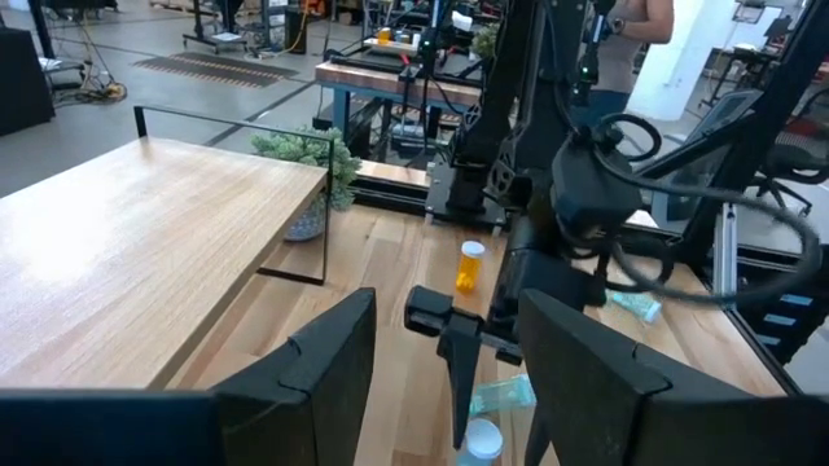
<question>How far left/right, up/down and in/out from the fingertips is the white cap located at (485, 440) in cm?</question>
<answer>3.6 to the right, 17.2 down and 12.3 forward</answer>
<question>Is the orange medicine bottle located at (473, 250) on the gripper's right or left side?</question>
<answer>right</answer>
<question>30 centimeters forward along the gripper axis — would that still leave it short of the orange medicine bottle located at (473, 250)?</question>
<answer>Yes</answer>
